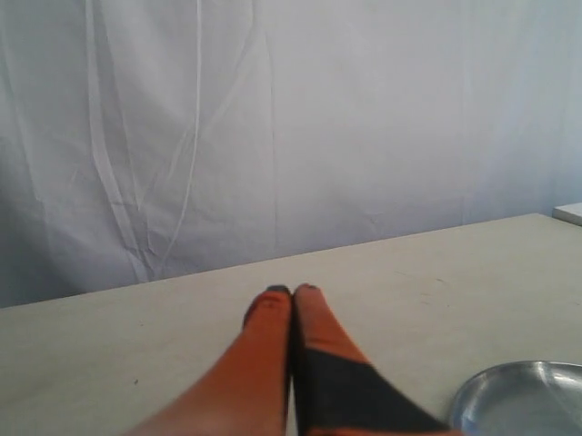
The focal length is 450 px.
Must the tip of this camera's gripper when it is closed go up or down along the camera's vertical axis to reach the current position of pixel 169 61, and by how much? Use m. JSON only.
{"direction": "up", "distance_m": 0.243}

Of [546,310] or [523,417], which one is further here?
[546,310]

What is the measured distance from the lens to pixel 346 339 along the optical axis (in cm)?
8.7

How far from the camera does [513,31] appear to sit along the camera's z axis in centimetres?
91.6

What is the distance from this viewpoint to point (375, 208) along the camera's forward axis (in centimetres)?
92.3

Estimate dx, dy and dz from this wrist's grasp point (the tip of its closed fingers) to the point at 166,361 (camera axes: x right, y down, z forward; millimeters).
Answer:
(-139, 150, 384)

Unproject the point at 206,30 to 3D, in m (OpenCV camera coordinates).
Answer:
(-0.129, -0.262, 0.703)

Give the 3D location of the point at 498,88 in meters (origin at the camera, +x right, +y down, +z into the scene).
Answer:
(0.437, -0.229, 0.944)

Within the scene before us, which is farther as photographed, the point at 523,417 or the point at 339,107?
the point at 339,107

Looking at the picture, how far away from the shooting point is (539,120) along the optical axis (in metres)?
1.01

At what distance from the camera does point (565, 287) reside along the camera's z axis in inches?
26.70

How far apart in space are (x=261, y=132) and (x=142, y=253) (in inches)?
11.51

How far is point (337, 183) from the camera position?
0.87 meters

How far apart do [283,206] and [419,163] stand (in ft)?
1.01

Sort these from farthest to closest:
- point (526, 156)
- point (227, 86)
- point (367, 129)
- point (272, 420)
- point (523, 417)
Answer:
point (526, 156) > point (367, 129) > point (227, 86) > point (523, 417) > point (272, 420)

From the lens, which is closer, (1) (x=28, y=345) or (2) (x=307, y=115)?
(1) (x=28, y=345)

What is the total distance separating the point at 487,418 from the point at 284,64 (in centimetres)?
58.7

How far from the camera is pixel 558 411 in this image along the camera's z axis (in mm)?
420

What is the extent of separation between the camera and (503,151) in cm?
100.0

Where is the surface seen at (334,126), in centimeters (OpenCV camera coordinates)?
(8.3, -13.3, 83.4)

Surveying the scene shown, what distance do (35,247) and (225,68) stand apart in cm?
40.8

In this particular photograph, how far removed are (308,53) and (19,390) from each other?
0.63 meters

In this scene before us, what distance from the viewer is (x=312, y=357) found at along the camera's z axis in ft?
0.27

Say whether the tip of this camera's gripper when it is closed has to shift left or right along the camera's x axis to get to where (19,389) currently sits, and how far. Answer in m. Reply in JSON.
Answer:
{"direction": "left", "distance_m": 0.278}

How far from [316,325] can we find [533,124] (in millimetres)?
1075

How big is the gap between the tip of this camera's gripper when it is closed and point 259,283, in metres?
0.57

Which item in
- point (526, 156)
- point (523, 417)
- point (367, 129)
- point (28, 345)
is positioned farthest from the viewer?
point (526, 156)
